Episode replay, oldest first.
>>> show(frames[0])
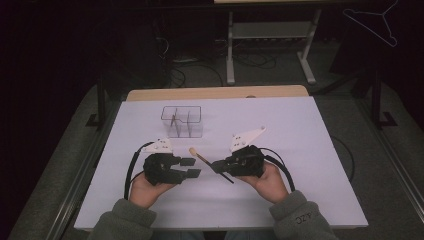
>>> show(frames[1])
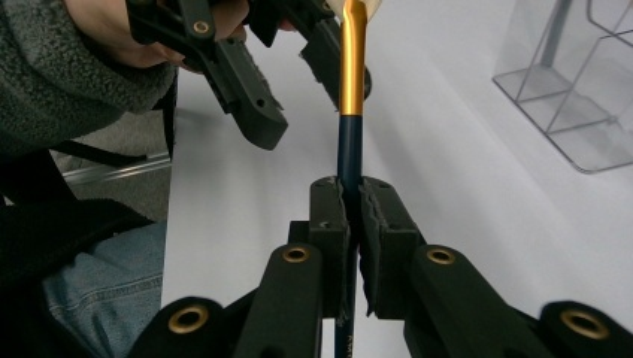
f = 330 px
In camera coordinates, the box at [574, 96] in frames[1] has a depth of 217 mm.
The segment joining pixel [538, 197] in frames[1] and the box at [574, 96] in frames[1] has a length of 72 mm.
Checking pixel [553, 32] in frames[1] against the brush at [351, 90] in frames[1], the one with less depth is the brush at [351, 90] in frames[1].
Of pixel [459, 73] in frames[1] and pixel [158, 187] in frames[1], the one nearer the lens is pixel [459, 73] in frames[1].
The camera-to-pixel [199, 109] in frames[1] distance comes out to 335 mm.
